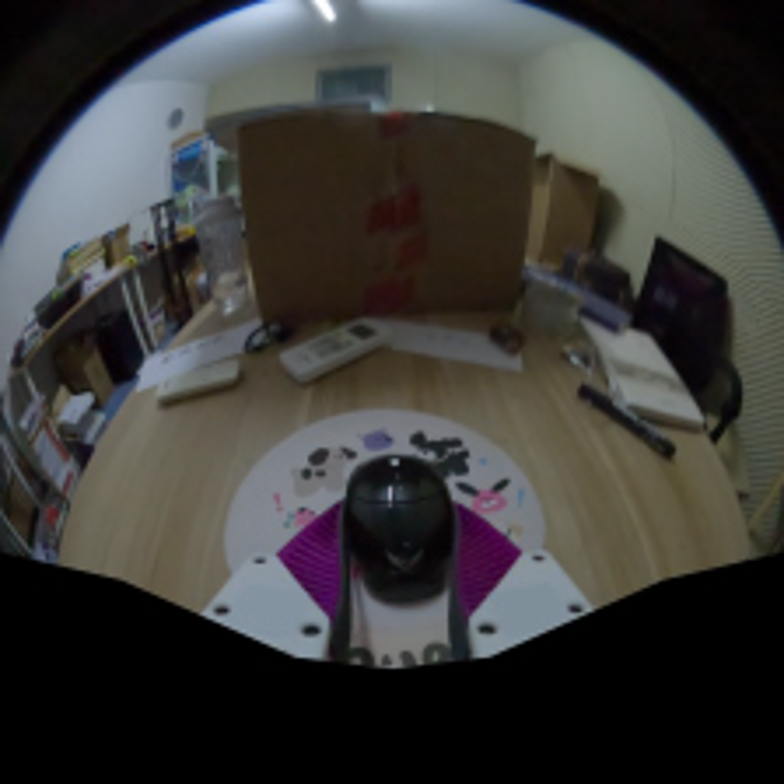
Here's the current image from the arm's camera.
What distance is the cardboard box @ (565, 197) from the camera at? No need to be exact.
About 1438 mm.

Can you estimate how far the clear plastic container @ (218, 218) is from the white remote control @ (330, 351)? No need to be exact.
About 329 mm.

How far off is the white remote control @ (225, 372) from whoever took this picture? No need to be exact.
About 316 mm.

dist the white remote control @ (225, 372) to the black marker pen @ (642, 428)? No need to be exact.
About 473 mm.

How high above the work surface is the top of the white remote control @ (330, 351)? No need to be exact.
About 19 mm.

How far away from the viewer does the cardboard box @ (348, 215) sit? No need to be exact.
About 343 mm.

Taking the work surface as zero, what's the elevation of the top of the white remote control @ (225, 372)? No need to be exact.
About 15 mm.

